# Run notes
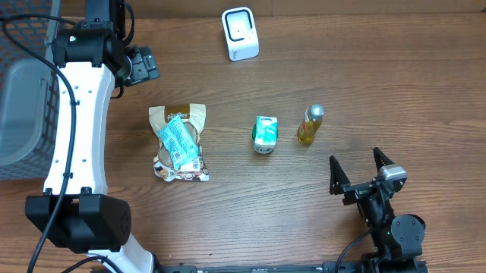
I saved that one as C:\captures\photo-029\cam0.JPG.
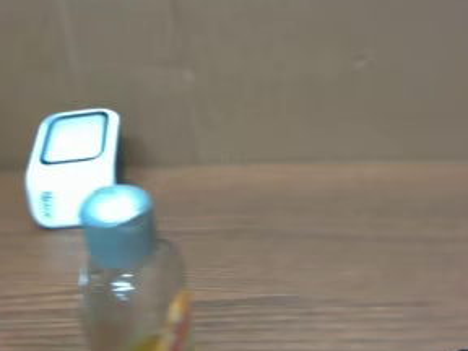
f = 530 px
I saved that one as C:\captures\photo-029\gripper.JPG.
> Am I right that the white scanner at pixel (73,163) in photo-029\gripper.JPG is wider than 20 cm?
No
